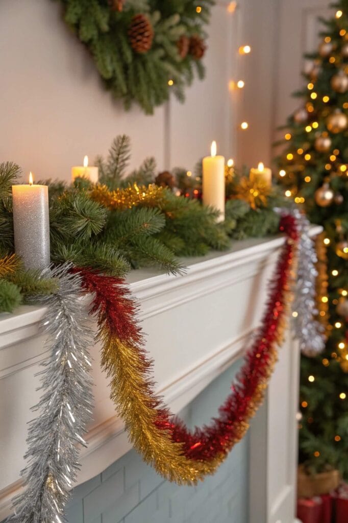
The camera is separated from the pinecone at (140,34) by 2.47 m.
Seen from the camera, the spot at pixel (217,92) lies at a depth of 3.40 m.
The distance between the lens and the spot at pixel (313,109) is 3.29 m.
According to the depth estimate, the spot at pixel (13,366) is 1.56 m from the camera.
